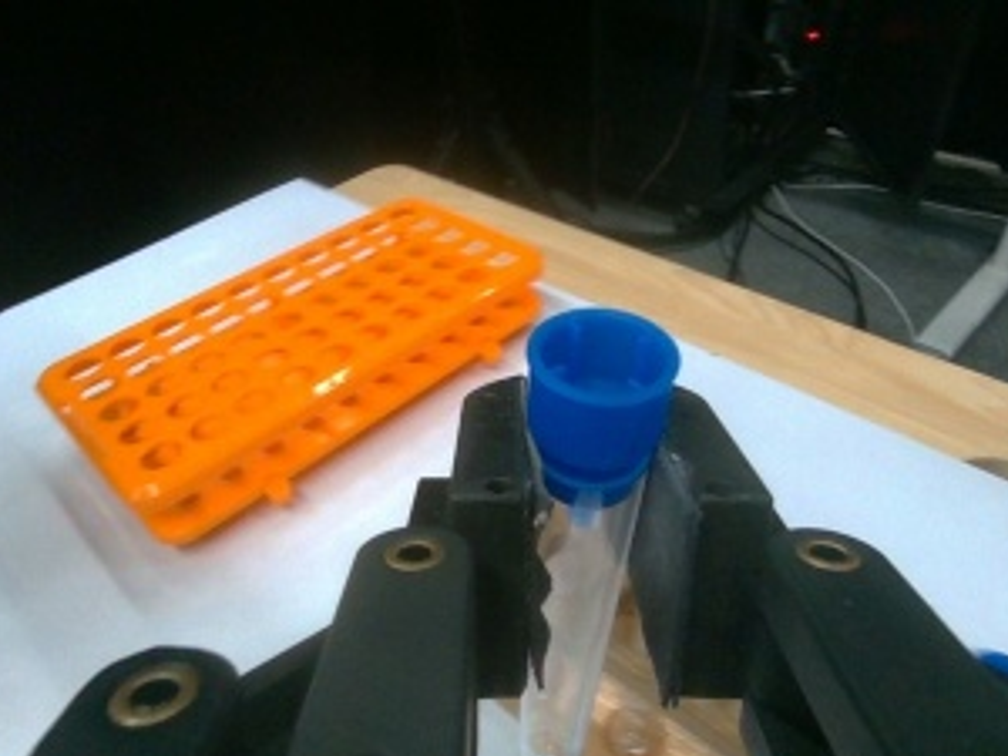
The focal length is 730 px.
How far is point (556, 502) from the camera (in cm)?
7.6
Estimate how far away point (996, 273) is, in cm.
146.3
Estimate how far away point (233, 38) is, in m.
1.181
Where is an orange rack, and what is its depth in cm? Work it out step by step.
Pixel: (213, 398)
Edges: (99, 467), (538, 256)
Apparent size = sqrt((538 - 99)^2 + (467 - 256)^2) = 487 px
Physical size ≈ 23.8 cm
Depth = focal length * physical size / apparent size = 730 * 23.8 / 487 = 35.7 cm
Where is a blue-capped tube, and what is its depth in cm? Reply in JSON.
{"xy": [603, 361], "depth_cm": 7.5}
